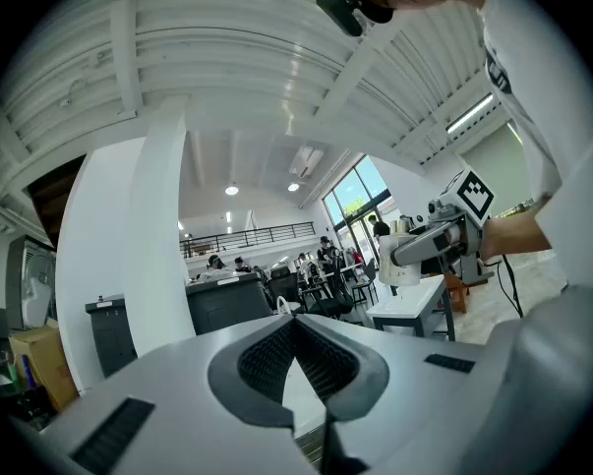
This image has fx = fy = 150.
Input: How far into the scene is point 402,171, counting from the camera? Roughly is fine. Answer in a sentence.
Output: Point 402,171 sits 3.20 meters from the camera.
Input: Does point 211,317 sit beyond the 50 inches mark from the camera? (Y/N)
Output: N
